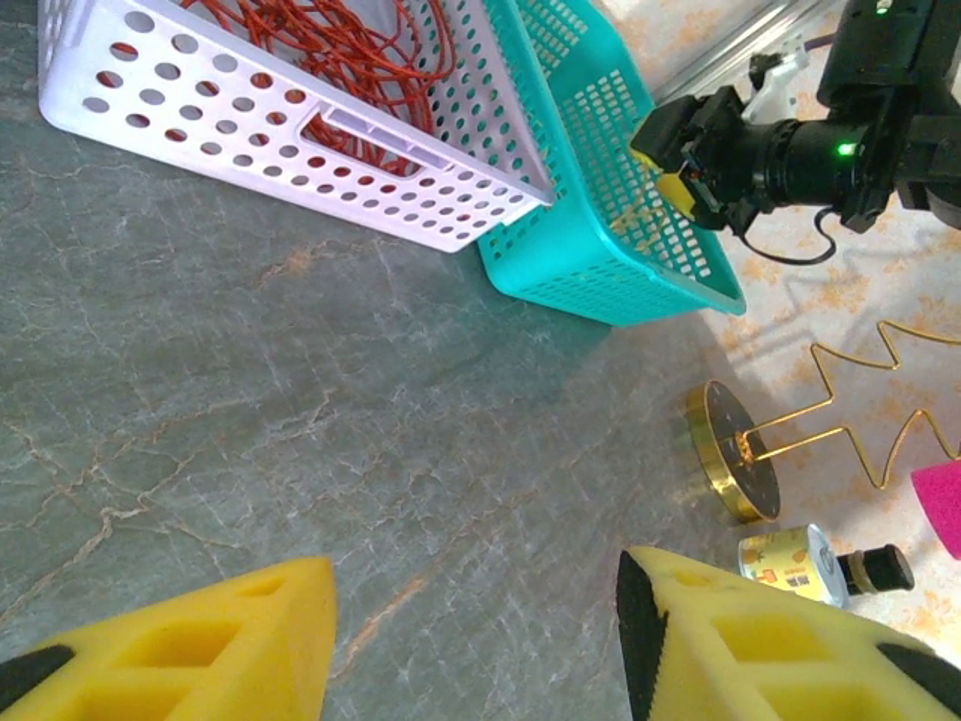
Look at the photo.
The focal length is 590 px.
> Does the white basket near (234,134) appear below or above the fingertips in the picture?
Above
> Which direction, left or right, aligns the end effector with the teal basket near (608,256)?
right
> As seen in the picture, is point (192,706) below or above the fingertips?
Below
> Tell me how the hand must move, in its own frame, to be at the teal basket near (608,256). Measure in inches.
right: 3.0, down: 1.0 and forward: 10.9
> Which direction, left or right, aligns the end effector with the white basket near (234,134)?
left
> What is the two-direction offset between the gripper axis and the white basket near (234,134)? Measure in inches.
left: 4.2 and up: 2.0
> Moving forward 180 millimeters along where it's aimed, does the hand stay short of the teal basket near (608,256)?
Yes
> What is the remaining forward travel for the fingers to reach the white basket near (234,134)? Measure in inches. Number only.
7.8
